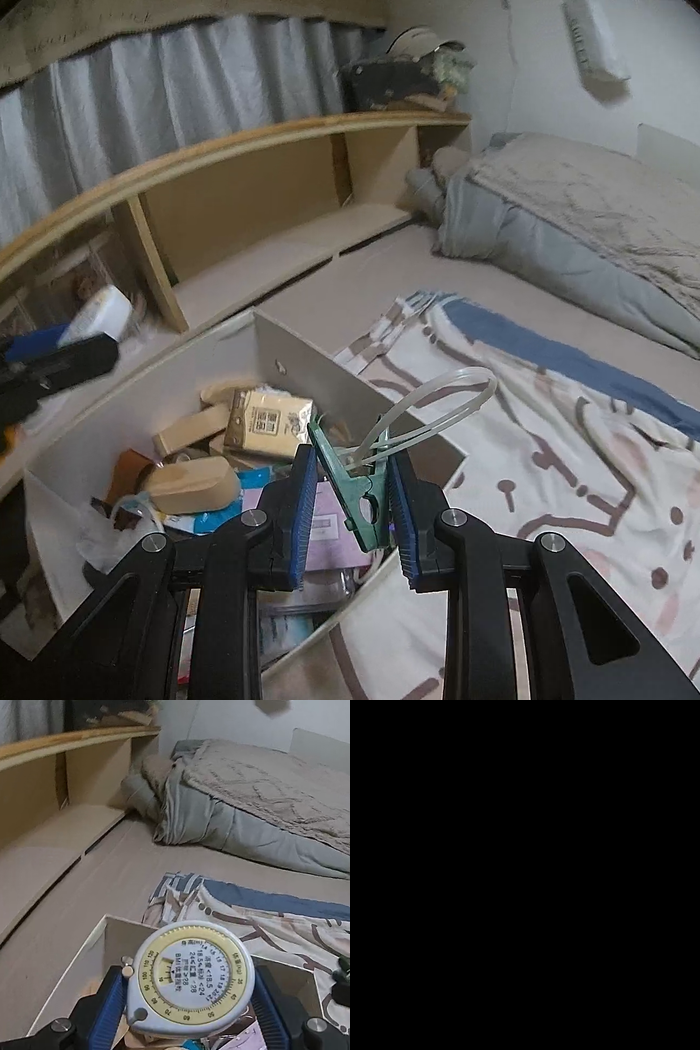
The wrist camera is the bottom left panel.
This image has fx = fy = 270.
Hey, how wide's the round white BMI tape measure at pixel (191, 977)?
~5.3 cm
The beige mattress at pixel (82, 918) and the open white storage box at pixel (75, 971): which is further from the camera?
the beige mattress
If I drew a straight line from the round white BMI tape measure at pixel (191, 977) to the blanket at pixel (283, 927), how long would it be?
~43.5 cm
